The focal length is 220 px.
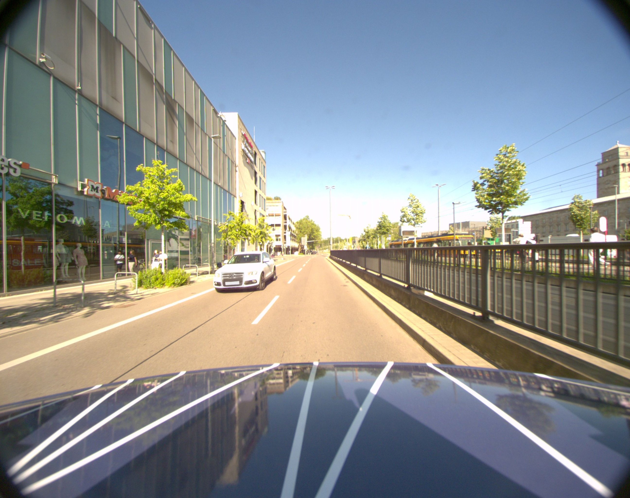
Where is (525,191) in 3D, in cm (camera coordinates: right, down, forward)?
(948, -272, 1000)

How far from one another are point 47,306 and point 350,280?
11.1m

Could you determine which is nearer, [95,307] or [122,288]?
[95,307]

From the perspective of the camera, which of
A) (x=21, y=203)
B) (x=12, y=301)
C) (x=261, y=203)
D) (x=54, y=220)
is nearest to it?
(x=12, y=301)

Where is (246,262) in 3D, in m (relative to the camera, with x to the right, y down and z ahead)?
(-3.46, 0.55, 10.95)

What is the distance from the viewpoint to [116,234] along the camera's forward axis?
16.2m

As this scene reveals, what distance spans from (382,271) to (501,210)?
8.50 m

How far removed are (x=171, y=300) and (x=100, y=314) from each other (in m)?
1.96

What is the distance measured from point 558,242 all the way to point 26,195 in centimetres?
4619

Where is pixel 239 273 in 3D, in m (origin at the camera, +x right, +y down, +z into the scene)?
(-2.95, 0.84, 8.47)

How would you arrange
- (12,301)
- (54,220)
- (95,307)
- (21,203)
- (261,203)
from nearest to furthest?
(95,307)
(12,301)
(21,203)
(54,220)
(261,203)

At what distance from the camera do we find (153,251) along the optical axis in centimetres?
1513

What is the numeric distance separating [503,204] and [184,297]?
15118mm

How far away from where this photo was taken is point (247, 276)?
8524 millimetres

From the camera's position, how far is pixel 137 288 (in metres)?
10.2

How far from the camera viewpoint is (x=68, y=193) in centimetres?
1015

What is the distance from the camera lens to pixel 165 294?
9.49 meters

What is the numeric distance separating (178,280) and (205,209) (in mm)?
13446

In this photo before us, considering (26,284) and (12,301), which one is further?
(26,284)

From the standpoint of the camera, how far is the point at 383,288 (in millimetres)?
6792

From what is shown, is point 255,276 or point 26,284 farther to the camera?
point 26,284

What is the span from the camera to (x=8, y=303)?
24.7ft

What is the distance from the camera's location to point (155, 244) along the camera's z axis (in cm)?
1537
